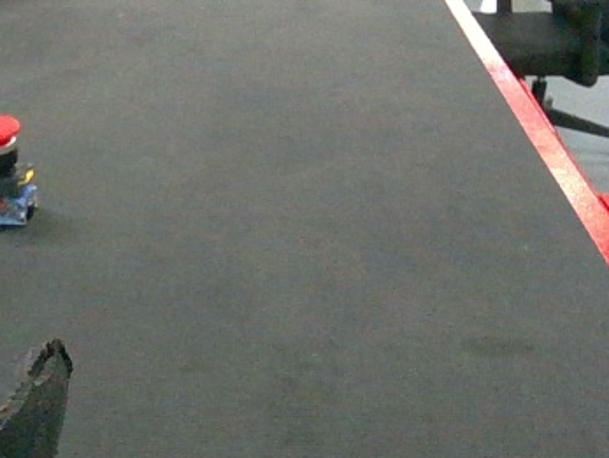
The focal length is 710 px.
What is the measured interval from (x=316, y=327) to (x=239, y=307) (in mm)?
51

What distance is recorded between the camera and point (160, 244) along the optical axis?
50.6 cm

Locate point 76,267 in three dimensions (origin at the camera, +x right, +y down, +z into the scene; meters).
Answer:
(-0.155, 0.027, 0.478)

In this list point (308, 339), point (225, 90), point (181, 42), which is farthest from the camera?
point (181, 42)

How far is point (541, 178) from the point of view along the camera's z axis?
2.044 ft

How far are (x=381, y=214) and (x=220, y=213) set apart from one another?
0.413ft

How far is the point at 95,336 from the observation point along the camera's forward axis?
16.51 inches

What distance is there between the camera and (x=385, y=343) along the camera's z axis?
0.423 metres

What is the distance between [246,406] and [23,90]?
53.8 centimetres

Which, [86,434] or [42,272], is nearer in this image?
[86,434]

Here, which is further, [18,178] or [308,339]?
[18,178]

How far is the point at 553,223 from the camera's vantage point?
55.3cm

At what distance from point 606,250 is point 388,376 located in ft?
0.741

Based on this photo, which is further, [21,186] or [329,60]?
[329,60]

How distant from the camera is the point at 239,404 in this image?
1.239ft

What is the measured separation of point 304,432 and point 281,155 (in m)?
0.330

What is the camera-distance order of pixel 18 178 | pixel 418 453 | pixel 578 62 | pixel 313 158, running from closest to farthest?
pixel 418 453 → pixel 18 178 → pixel 313 158 → pixel 578 62

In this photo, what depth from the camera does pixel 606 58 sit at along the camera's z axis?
2.059 m

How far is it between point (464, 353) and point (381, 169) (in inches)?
9.66

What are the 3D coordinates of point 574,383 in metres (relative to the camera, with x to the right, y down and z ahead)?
(0.151, 0.087, 0.401)

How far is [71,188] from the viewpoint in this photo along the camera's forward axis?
571 millimetres

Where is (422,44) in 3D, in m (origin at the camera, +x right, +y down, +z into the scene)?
(0.154, -0.243, 0.932)

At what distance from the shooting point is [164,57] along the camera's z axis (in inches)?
34.21
